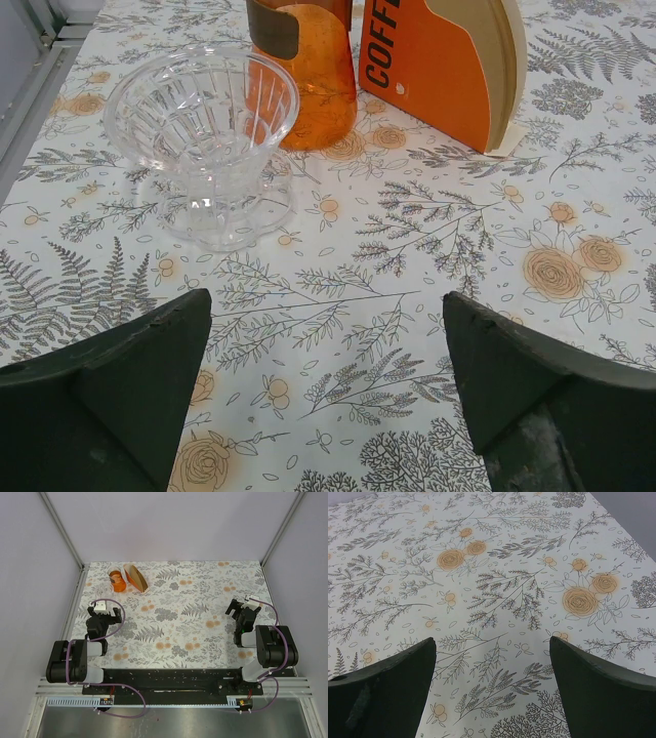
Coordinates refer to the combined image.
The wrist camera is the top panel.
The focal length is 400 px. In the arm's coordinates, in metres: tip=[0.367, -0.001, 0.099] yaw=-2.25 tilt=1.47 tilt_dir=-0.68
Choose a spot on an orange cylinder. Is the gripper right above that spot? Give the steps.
Orange cylinder: at (307, 61)
Going straight down, the gripper lands at: (322, 375)
Error right in the picture ≈ -0.015 m
Error up in the picture ≈ 0.182 m
Picture right, in the arm's axes = (cos(yaw), sin(yaw)) = (cos(-2.25), sin(-2.25)) = (-0.628, -0.778)
Picture up, in the arm's axes = (-sin(yaw), cos(yaw)) = (0.778, -0.628)
Move = error right * picture right + error up * picture up = -0.015 * (-0.628, -0.778) + 0.182 * (0.778, -0.628) = (0.151, -0.103) m
New position = tip + move = (0.367, -0.001) + (0.151, -0.103) = (0.518, -0.104) m
Distance to move = sqrt(0.151^2 + (-0.103)^2) = 0.183 m
Lined up (within 0.02 m)? 0.183 >= 0.02, so no
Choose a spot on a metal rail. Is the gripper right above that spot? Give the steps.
Metal rail: at (36, 78)
Going straight down, the gripper lands at: (322, 375)
Error right in the picture ≈ -0.286 m
Error up in the picture ≈ 0.286 m
Picture right, in the arm's axes = (cos(yaw), sin(yaw)) = (cos(-2.25), sin(-2.25)) = (-0.628, -0.778)
Picture up, in the arm's axes = (-sin(yaw), cos(yaw)) = (0.778, -0.628)
Move = error right * picture right + error up * picture up = -0.286 * (-0.628, -0.778) + 0.286 * (0.778, -0.628) = (0.402, 0.043) m
New position = tip + move = (0.367, -0.001) + (0.402, 0.043) = (0.769, 0.042) m
Distance to move = sqrt(0.402^2 + 0.043^2) = 0.404 m
Lined up (within 0.02 m)? 0.404 >= 0.02, so no
